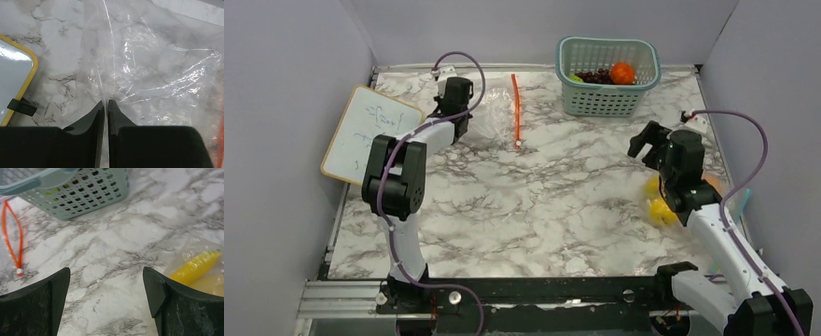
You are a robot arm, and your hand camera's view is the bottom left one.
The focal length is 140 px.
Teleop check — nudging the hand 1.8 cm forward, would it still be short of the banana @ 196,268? yep
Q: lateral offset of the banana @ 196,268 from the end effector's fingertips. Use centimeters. right by 14.7 cm
